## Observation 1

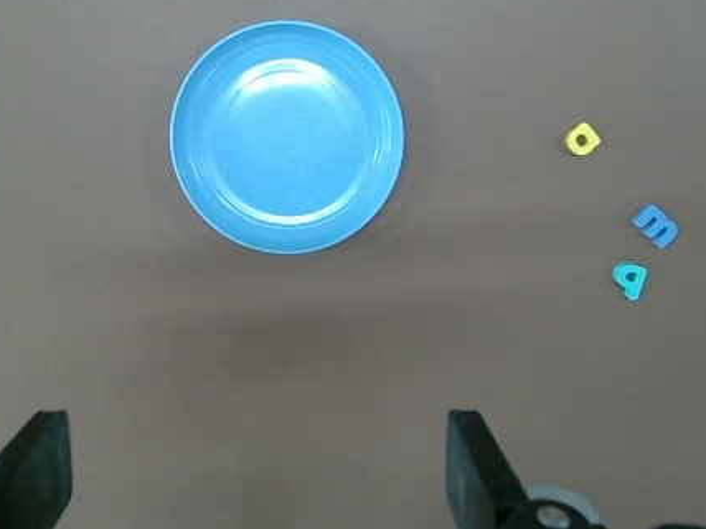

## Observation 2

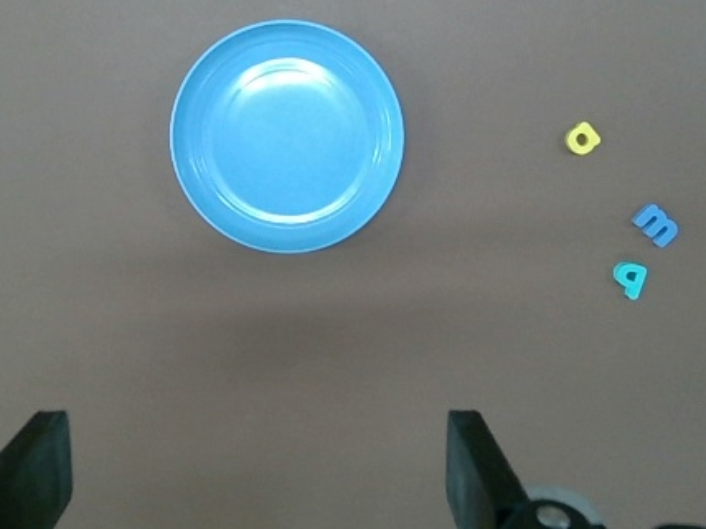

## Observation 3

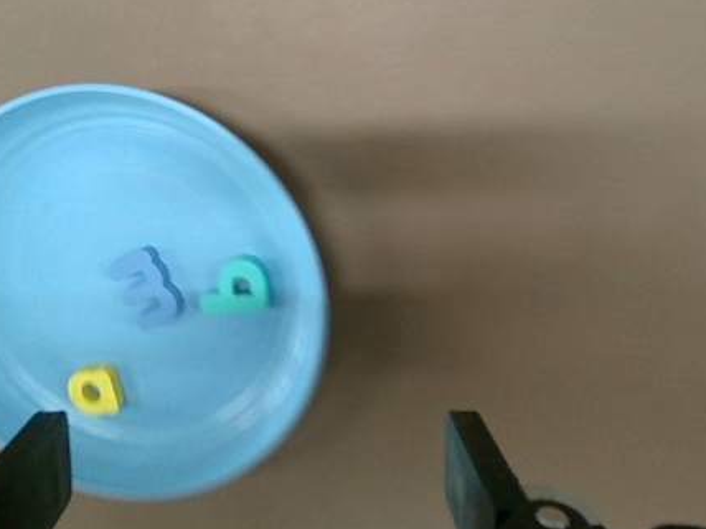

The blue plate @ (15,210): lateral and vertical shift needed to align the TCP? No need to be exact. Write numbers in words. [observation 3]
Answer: One hundred twenty-four millimetres left, thirty-eight millimetres up.
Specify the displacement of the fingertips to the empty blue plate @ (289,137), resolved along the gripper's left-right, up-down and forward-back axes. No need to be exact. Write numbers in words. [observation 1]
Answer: Zero millimetres right, sixty-seven millimetres up, four hundred two millimetres forward.
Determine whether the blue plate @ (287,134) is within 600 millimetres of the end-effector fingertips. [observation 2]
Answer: Yes.
